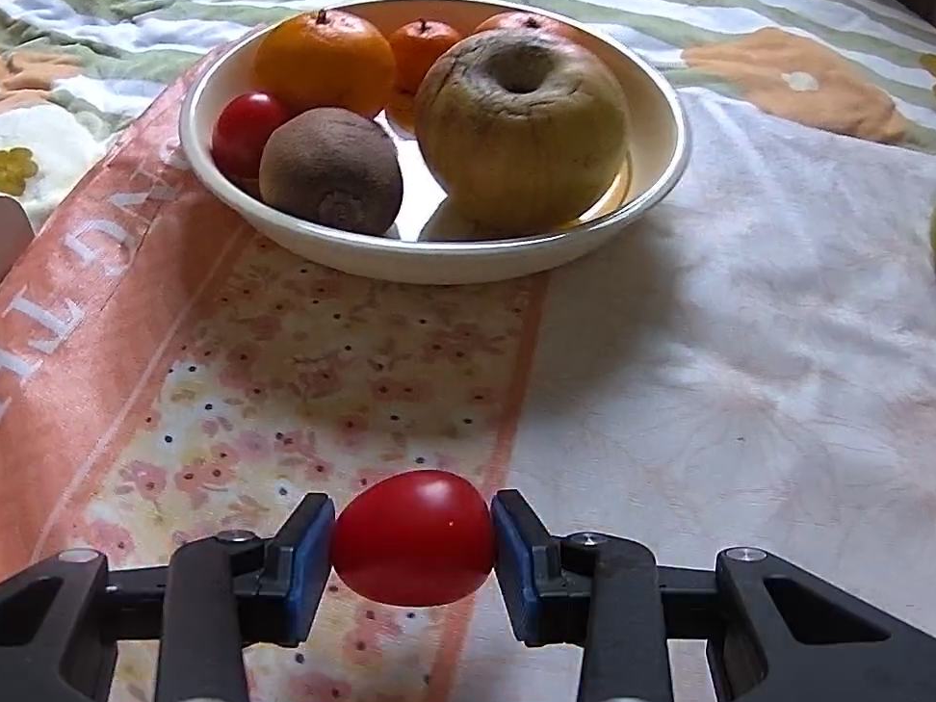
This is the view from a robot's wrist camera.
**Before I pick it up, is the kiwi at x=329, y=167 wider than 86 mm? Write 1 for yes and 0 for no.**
0

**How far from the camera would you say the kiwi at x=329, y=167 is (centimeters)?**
The kiwi at x=329, y=167 sits about 22.0 cm away.

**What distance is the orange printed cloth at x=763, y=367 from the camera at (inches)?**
Around 8.7 in.

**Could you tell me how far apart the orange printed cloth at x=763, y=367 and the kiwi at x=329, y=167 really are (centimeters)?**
15.7 cm

